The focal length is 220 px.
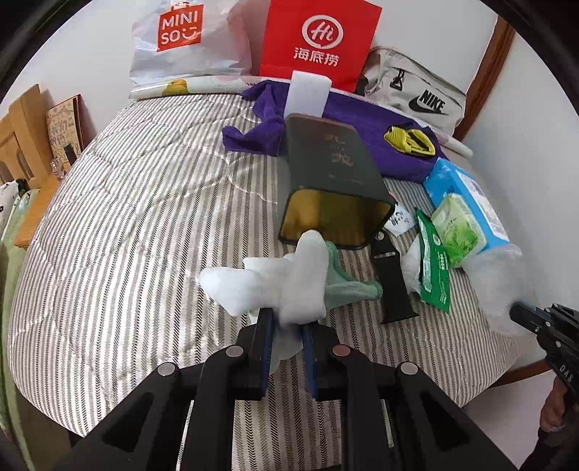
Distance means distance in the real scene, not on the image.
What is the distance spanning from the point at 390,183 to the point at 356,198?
0.169 metres

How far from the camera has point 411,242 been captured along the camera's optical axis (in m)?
0.215

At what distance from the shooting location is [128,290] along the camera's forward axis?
0.135m

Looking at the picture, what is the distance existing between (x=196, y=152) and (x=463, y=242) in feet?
1.051

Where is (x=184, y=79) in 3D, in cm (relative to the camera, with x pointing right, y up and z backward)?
(-18.7, 31.7, -28.7)

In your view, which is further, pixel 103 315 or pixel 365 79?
pixel 365 79

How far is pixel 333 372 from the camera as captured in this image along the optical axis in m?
0.071

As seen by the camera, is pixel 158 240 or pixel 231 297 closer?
pixel 231 297

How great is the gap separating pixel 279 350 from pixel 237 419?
0.057 metres

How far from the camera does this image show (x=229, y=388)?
62 mm

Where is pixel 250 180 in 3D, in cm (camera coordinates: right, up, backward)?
(-3.6, 7.2, -21.6)

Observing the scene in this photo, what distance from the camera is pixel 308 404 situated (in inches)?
4.79

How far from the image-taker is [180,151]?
8.93 inches

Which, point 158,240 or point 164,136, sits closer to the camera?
point 158,240

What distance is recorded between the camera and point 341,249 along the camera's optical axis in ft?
0.624

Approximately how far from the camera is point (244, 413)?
11.2cm

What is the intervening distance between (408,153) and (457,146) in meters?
0.334

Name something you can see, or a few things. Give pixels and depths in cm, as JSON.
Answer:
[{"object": "pale green cloth", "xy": [347, 283], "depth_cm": 14.5}, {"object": "white foam sheet", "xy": [275, 286], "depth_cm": 10.8}, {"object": "dark green box", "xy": [326, 180], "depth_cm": 13.7}, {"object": "striped quilt", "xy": [127, 217], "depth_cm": 16.7}]
